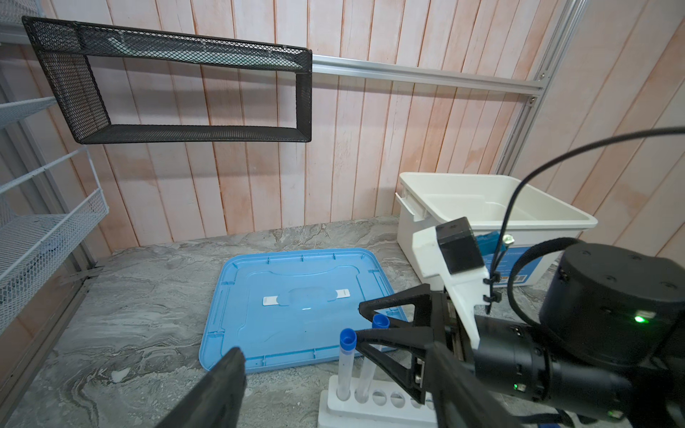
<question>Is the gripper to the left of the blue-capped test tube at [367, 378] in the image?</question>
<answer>yes</answer>
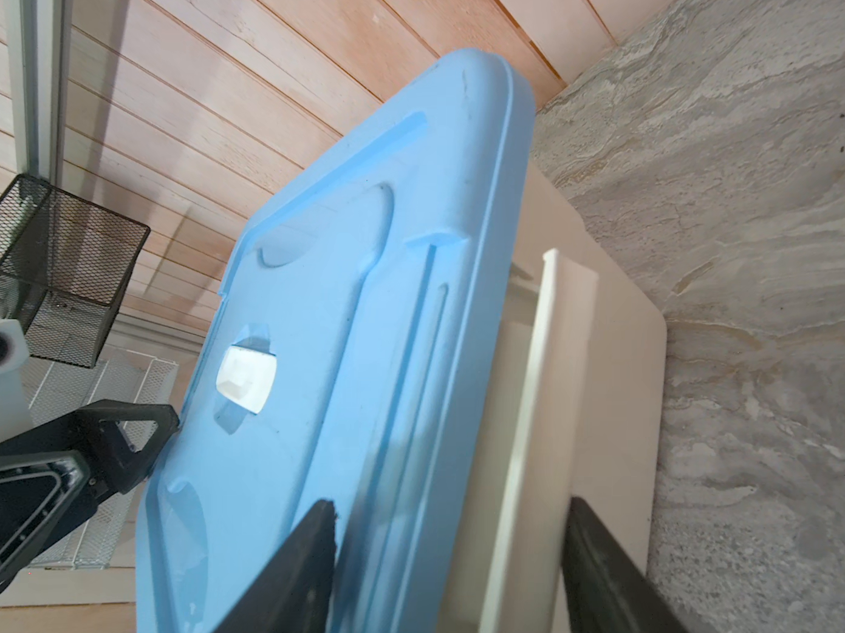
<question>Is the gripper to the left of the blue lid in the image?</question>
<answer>no</answer>
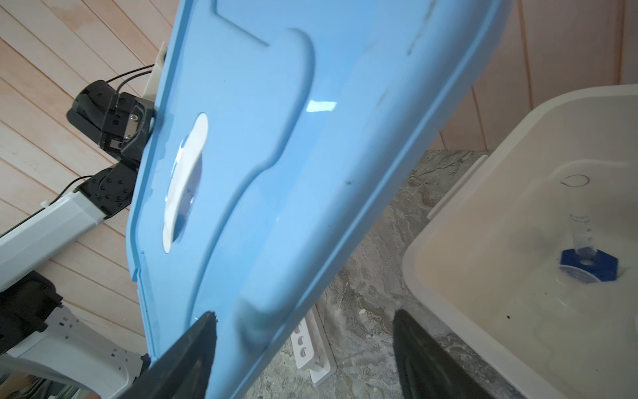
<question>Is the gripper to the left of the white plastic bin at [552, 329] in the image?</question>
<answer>yes</answer>
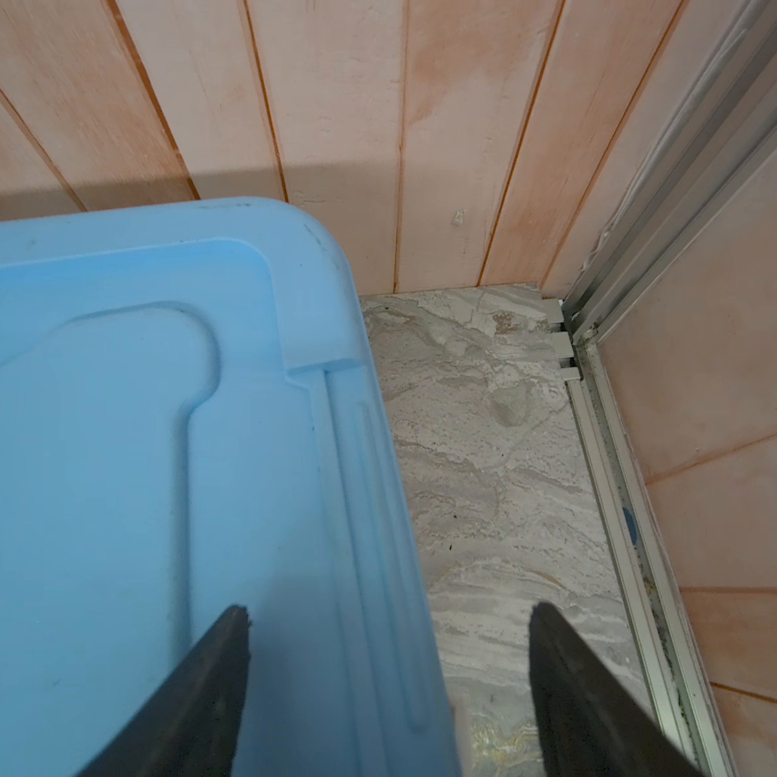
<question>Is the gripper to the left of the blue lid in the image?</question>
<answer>no</answer>
